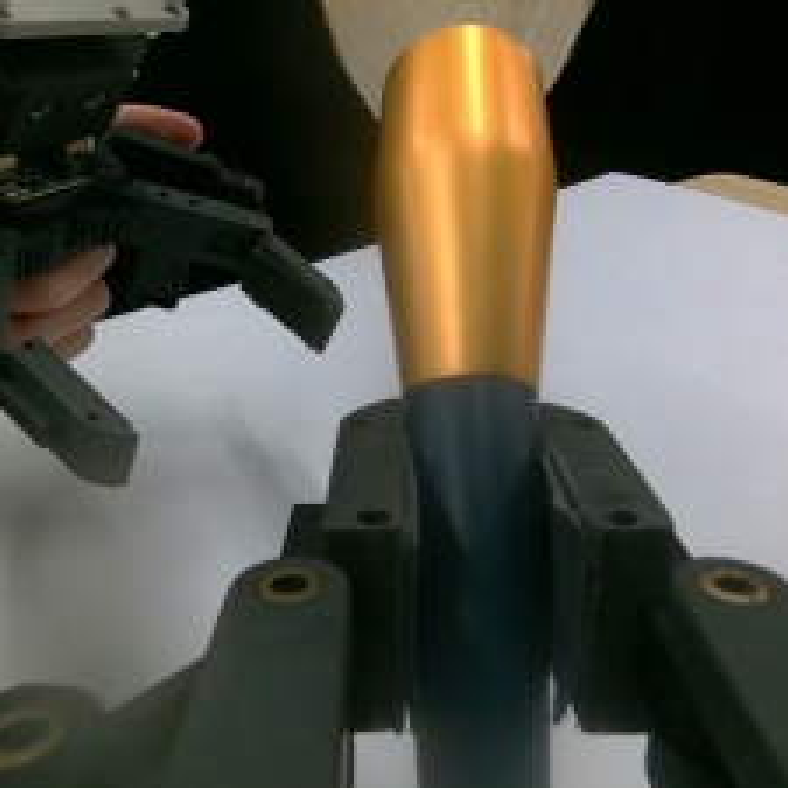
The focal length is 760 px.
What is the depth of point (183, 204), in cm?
25.5
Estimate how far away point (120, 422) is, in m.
0.190
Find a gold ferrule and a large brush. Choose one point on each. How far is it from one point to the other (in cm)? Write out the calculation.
Gold ferrule: pixel (464, 180), depth ≈ 8.3 cm
Large brush: pixel (464, 61), depth ≈ 8.6 cm
Gap in the image plane ≈ 1.4 cm
Depth gap = 8.6 − 8.3 = 0.3 cm
Straight-line distance = √(gap in the image plane² + depth gap²) = √(1.4² + 0.3²) = 1.4 cm
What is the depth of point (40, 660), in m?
0.245
